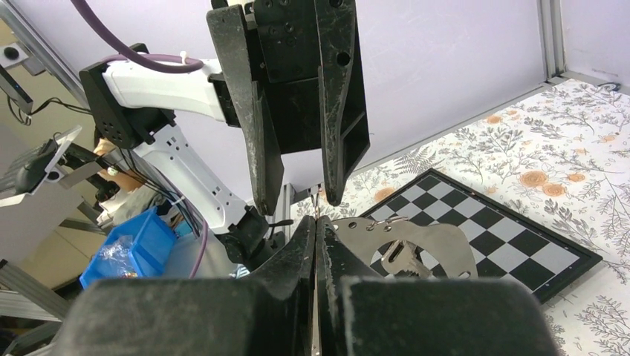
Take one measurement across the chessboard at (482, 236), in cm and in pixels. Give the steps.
True size: about 30.9 cm
Edges: (396, 191), (570, 282)
Size in pixels = sqrt((570 - 396)^2 + (282 - 191)^2) = 196 px
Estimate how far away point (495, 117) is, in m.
0.71
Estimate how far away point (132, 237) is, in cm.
90.0
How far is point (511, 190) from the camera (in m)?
0.53
